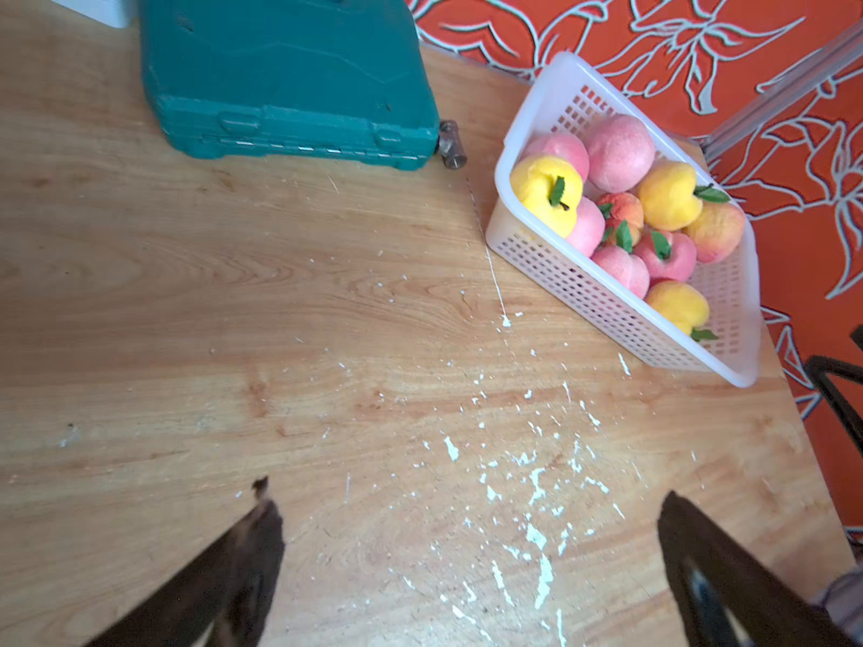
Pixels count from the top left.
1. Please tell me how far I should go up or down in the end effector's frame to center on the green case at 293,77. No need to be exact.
up 12 centimeters
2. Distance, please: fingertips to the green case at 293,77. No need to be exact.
about 35 centimeters
